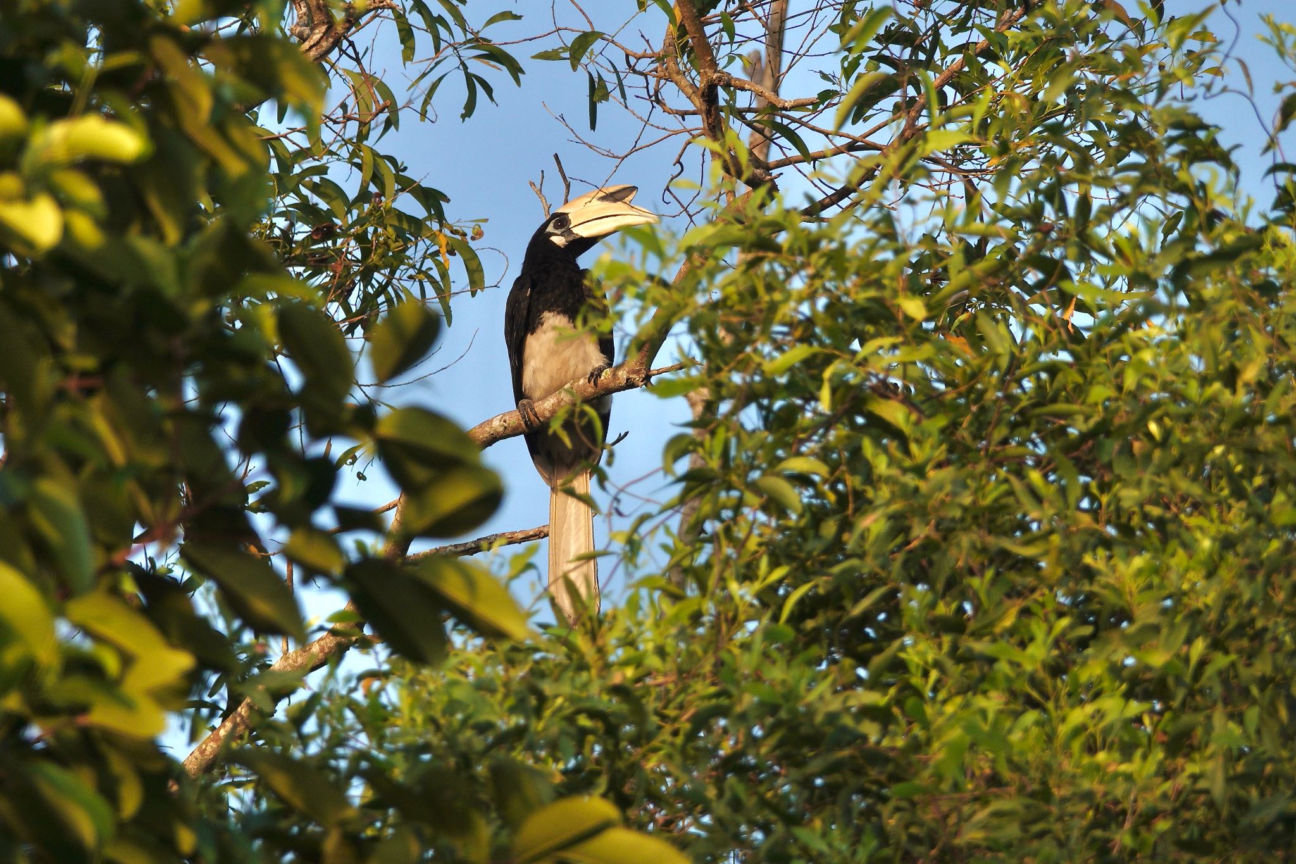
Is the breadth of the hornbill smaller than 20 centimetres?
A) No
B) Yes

B

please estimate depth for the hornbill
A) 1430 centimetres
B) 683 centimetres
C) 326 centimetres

C

